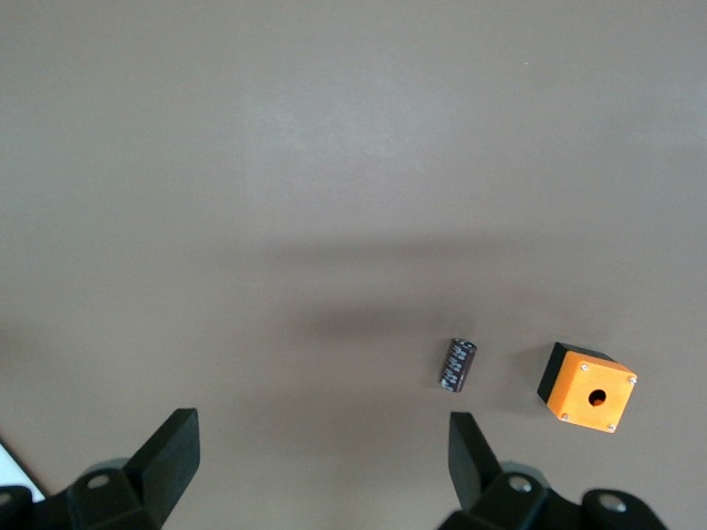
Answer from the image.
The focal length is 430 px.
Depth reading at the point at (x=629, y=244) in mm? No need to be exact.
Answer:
Around 524 mm.
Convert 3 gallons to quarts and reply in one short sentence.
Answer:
Three gallons is 12 quarts.
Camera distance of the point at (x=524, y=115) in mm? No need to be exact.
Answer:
Around 494 mm.
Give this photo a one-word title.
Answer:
Reach
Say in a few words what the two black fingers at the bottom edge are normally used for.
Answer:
gripping and lifting objects
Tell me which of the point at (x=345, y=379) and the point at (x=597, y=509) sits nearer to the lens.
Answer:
The point at (x=597, y=509).
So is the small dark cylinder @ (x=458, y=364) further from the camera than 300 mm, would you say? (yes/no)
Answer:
Yes.
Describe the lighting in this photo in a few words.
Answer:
soft and dim, with diffuse shadows
